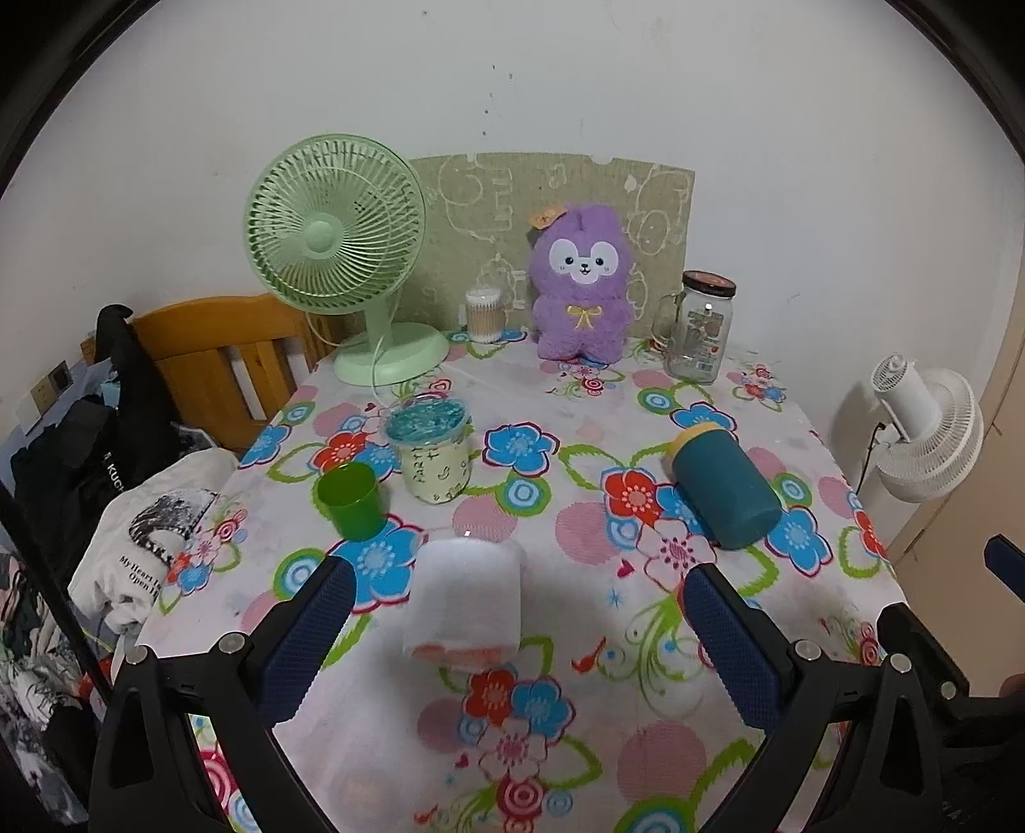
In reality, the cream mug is 2.5 in wide.
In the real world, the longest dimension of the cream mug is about 3.8 in.
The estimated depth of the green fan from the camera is 13.8 in.
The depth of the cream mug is 12.1 in.
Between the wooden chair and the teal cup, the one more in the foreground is the teal cup.
